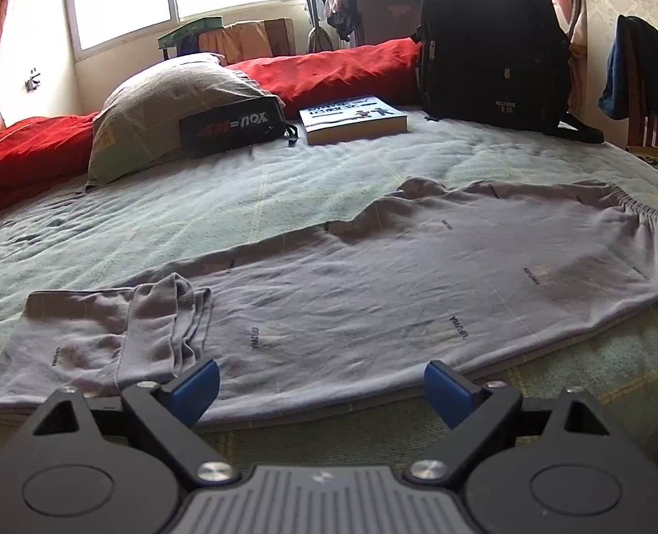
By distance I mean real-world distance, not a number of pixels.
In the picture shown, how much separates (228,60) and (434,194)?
171.5 cm

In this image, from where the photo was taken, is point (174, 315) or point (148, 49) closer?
point (174, 315)

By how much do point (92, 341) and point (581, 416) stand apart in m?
0.266

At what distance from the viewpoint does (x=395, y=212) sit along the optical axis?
322mm

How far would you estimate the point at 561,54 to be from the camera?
1.835 ft

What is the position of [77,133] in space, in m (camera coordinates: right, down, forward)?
(-0.651, -0.355, 0.736)

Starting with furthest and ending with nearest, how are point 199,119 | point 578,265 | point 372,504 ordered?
1. point 199,119
2. point 578,265
3. point 372,504

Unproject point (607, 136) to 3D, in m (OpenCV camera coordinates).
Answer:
(1.398, -0.666, 1.336)

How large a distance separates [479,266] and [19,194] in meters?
1.073

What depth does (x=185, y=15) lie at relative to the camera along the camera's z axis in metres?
1.922

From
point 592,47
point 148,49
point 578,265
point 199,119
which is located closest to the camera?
point 578,265

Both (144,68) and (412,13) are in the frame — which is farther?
(144,68)

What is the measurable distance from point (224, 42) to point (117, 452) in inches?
78.42

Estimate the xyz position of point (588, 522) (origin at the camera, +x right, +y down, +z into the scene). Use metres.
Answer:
(0.044, 0.042, 0.037)

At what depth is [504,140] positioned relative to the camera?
55.0cm

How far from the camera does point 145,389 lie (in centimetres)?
9.1

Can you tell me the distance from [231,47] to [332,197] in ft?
5.517

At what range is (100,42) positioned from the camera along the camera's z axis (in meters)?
1.839

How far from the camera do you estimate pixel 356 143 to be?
0.569 meters

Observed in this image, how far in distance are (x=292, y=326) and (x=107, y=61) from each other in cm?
272.7

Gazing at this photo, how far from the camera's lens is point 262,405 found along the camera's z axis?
0.170 metres

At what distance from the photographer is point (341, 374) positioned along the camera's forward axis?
0.187 m

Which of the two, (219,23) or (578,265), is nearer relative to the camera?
(578,265)
